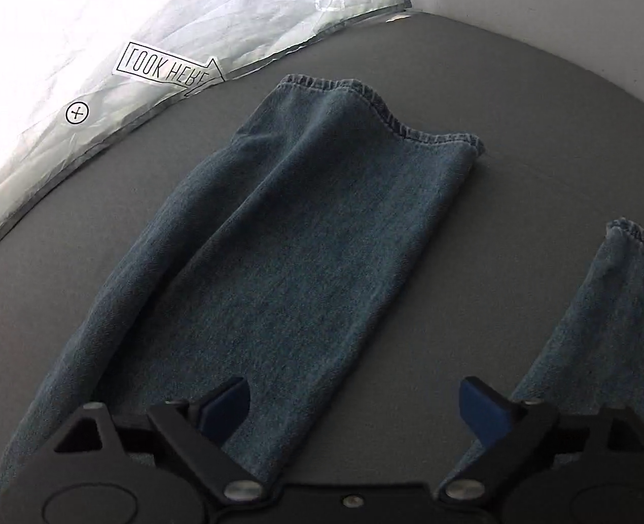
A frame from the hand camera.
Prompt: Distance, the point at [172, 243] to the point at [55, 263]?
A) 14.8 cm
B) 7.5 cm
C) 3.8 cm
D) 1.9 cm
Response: A

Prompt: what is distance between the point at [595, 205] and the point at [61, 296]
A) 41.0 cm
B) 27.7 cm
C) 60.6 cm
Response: A

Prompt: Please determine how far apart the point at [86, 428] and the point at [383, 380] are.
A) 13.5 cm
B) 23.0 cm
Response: A

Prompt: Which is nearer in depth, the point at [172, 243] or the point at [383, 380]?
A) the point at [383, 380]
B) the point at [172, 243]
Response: A

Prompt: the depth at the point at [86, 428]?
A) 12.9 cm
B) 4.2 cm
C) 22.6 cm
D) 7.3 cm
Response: D

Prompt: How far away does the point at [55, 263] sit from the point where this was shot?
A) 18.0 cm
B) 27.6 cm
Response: B

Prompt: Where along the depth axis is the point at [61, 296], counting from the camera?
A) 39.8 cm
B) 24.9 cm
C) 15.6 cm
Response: B

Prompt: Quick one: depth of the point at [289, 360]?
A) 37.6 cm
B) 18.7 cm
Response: B

